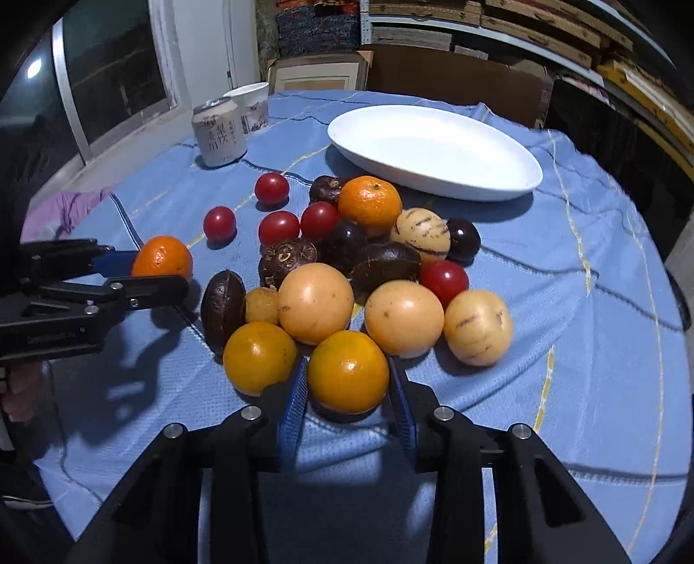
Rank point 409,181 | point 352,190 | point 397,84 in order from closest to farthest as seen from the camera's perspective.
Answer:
point 352,190
point 409,181
point 397,84

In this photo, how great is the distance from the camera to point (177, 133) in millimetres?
974

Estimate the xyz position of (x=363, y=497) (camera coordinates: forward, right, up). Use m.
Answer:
(0.099, 0.007, -0.095)

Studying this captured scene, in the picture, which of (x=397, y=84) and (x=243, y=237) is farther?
(x=397, y=84)

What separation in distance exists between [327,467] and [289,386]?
5.2 centimetres

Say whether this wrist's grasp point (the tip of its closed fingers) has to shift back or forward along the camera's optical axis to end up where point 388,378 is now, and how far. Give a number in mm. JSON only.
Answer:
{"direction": "back", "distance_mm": 19}

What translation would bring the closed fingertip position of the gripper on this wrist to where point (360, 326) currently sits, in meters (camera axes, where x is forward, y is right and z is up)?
(0.027, 0.005, 0.019)

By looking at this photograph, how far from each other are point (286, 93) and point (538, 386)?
775 millimetres

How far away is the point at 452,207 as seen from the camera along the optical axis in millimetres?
221

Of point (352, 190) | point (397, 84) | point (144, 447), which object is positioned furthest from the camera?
point (397, 84)

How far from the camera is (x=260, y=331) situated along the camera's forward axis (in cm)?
11.7

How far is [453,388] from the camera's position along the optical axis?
4.83 inches

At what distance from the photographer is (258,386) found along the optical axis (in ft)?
0.359

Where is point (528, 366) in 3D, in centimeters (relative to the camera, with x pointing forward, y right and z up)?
(13.2, 10.9, -4.3)

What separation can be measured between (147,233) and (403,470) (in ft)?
1.014

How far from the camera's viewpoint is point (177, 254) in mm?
137

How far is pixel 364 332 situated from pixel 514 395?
0.097m

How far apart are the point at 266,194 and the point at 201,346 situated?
0.136 metres

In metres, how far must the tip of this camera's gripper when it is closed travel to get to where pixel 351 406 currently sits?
0.028

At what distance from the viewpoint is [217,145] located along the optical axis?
0.268 metres

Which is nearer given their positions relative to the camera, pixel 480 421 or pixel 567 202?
pixel 480 421

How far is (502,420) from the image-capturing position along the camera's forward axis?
11.6 centimetres

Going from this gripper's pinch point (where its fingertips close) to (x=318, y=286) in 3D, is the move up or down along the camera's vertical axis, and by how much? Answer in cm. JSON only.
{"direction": "up", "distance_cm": 4.1}

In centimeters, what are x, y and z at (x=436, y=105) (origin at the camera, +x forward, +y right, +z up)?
(44.8, 18.9, 41.2)

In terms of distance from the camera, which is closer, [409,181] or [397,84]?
[409,181]

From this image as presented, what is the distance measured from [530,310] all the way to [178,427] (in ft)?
0.640

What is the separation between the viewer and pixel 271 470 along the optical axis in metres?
0.062
